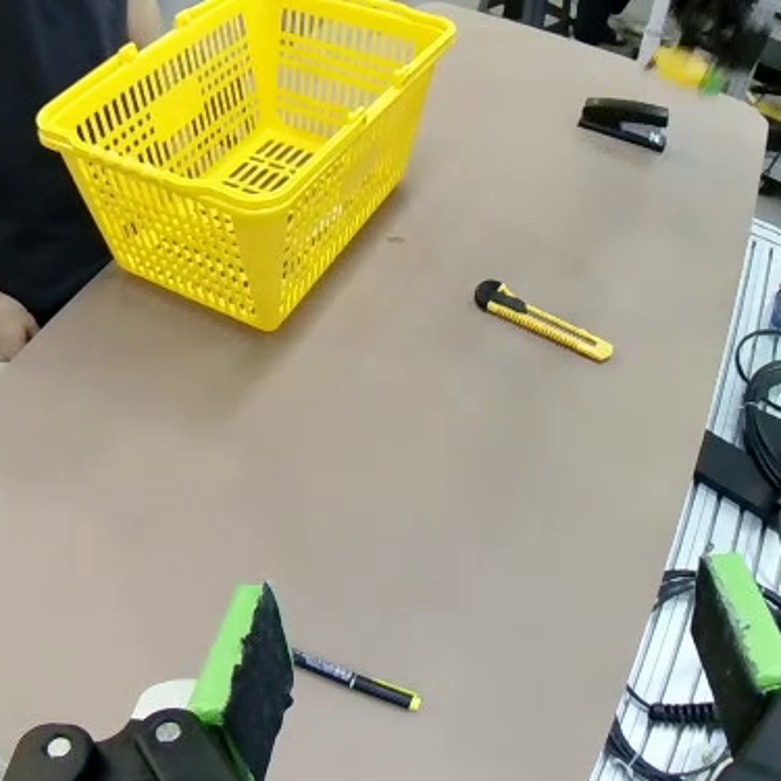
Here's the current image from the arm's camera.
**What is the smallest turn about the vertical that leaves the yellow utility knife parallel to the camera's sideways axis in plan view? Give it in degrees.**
34

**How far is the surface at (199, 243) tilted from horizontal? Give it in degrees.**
80

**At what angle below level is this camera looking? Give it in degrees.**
53

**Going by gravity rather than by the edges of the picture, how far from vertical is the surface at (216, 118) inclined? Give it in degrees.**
5

